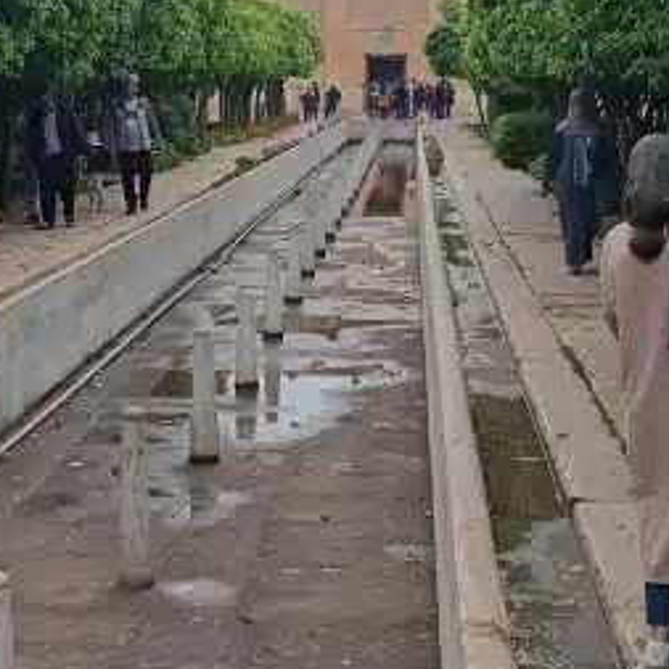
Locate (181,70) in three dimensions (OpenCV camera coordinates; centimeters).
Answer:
(-304, -523, 3614)

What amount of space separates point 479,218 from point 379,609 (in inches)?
702

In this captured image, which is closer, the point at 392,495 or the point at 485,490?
the point at 485,490

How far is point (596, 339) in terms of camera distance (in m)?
13.5

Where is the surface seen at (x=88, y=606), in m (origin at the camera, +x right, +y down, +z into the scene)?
(-1.09, 1.21, 7.99)

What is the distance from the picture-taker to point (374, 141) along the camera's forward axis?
55496 mm

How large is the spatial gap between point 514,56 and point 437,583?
17237 mm

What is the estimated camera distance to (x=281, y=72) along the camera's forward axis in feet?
214

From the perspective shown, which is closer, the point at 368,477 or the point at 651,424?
the point at 651,424

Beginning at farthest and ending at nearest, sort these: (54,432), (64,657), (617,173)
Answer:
1. (617,173)
2. (54,432)
3. (64,657)

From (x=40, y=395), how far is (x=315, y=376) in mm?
2424

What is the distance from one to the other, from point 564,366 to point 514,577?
505 cm

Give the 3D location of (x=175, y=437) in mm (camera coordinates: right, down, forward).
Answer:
(-1053, 685, 11981)

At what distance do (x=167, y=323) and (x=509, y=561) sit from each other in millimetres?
10710

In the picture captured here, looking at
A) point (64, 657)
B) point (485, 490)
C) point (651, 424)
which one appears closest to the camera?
point (651, 424)

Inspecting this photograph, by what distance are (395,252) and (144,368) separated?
1093cm

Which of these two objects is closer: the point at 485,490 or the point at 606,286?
the point at 606,286

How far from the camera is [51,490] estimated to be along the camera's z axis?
10.5 metres

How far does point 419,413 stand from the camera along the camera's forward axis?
13187 millimetres

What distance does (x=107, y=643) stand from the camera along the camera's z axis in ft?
24.4

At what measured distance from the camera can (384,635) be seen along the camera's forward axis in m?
7.61

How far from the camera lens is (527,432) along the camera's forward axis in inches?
407

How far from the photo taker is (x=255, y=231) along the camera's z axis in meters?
29.1
